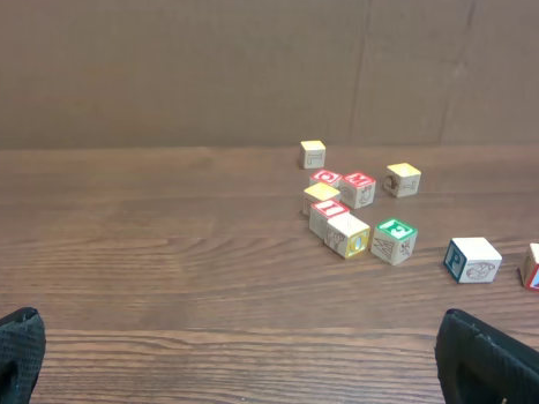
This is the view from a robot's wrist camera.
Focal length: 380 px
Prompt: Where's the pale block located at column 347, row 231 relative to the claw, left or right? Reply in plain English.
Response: The pale block located at column 347, row 231 lies to the gripper's right.

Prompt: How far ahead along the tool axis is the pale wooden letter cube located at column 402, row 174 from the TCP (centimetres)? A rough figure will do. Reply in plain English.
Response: Only counting the approach direction, the pale wooden letter cube located at column 402, row 174 is forward of the fingertip plane by 35 centimetres.

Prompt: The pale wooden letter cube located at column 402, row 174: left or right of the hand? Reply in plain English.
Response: Relative to my fingers, the pale wooden letter cube located at column 402, row 174 is on my right.

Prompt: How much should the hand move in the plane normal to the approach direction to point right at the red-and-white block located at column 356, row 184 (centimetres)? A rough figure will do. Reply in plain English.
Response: The sideways and vertical offset from the gripper's axis to the red-and-white block located at column 356, row 184 is 14 centimetres right and 11 centimetres down.

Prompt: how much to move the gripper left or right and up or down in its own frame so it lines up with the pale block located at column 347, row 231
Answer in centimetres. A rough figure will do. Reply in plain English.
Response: The sideways and vertical offset from the gripper's axis to the pale block located at column 347, row 231 is 11 centimetres right and 11 centimetres down.

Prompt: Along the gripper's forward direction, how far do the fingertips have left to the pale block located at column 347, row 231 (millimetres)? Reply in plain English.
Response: The axial distance from the jaws to the pale block located at column 347, row 231 is 236 millimetres.

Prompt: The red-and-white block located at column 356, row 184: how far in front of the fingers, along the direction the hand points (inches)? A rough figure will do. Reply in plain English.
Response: Moving straight along its axis, the tool tip reaches the level of the red-and-white block located at column 356, row 184 after 13 inches.

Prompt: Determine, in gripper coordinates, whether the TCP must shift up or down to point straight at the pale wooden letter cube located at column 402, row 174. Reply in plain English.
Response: In the gripper's own frame, the vertical direction toward the pale wooden letter cube located at column 402, row 174 is down.

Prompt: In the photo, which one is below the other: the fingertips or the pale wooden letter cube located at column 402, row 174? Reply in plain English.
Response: In the photo, the fingertips are below the pale wooden letter cube located at column 402, row 174.

